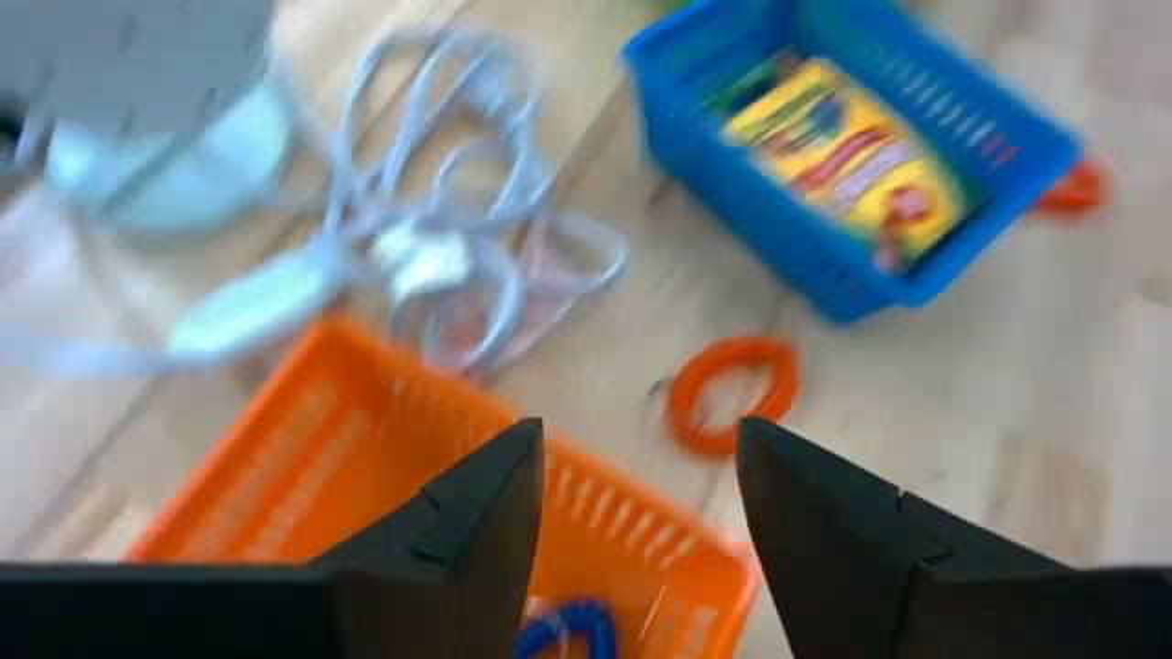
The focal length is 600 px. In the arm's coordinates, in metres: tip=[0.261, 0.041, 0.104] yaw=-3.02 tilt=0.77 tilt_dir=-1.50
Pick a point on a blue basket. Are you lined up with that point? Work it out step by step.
Blue basket: pixel (1011, 152)
Where the gripper would land if it went straight down: (617, 495)
Error right in the picture ≈ 0.169 m
Error up in the picture ≈ 0.141 m
Picture right, in the arm's axes = (cos(yaw), sin(yaw)) = (cos(-3.02), sin(-3.02)) = (-0.993, -0.121)
Picture up, in the arm's axes = (-sin(yaw), cos(yaw)) = (0.121, -0.993)
Move = error right · picture right + error up · picture up = 0.169 · (-0.993, -0.121) + 0.141 · (0.121, -0.993) = (-0.151, -0.160) m
Target = tip + move = (0.261, 0.041) + (-0.151, -0.160) = (0.110, -0.119) m
Length of the move = √((-0.151)² + (-0.160)²) = 0.220 m
Lined up (within 0.02 m)? 0.220 ≥ 0.02, so no
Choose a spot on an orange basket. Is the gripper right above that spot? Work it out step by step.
Orange basket: pixel (359, 421)
Where the gripper would land if it went straight down: (617, 495)
Error right in the picture ≈ -0.088 m
Error up in the picture ≈ 0.031 m
Picture right, in the arm's axes = (cos(yaw), sin(yaw)) = (cos(-3.02), sin(-3.02)) = (-0.993, -0.121)
Picture up, in the arm's axes = (-sin(yaw), cos(yaw)) = (0.121, -0.993)
Move = error right · picture right + error up · picture up = -0.088 · (-0.993, -0.121) + 0.031 · (0.121, -0.993) = (0.091, -0.020) m
Target = tip + move = (0.261, 0.041) + (0.091, -0.020) = (0.352, 0.021) m
Length of the move = √(0.091² + (-0.020)²) = 0.093 m
Lined up (within 0.02 m)? 0.093 ≥ 0.02, so no
